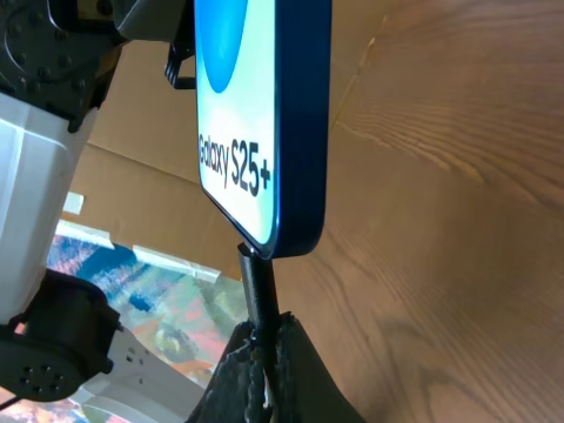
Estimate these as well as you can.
[request] How far does the camera sit from the phone @ x=255, y=105, in meters? Just the number.
[reply] 0.058
[request] nearer the camera? the point at x=383, y=290 or the point at x=499, y=246
[reply] point at x=499, y=246
[request] Depth difference? the point at x=68, y=378 vs. the point at x=291, y=346. Give it in meters. Just the number.
[reply] 0.222
[request] From where this photo was taken, how far away is the point at x=361, y=42, in meters? Just the number.
[reply] 0.857
[request] how far the phone @ x=255, y=105 from the point at x=288, y=246
Give it in meters. Just the number.
[reply] 0.022
[request] Give me the depth of the point at x=288, y=246. Give it in meters. Just the number.
[reply] 0.055
[request] How much distance separates the camera from the point at x=21, y=240, in meters? Just the number.
[reply] 0.252
